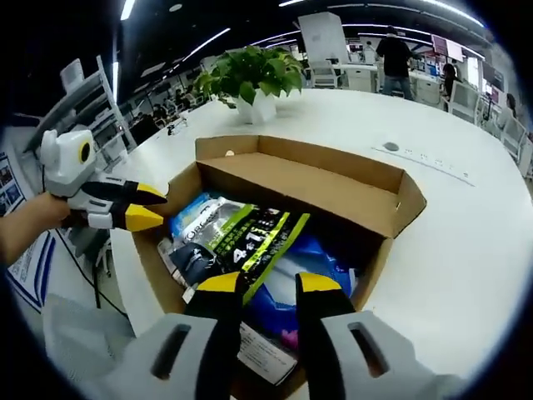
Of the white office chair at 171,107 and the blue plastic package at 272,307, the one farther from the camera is the white office chair.
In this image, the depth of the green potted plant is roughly 448 millimeters.
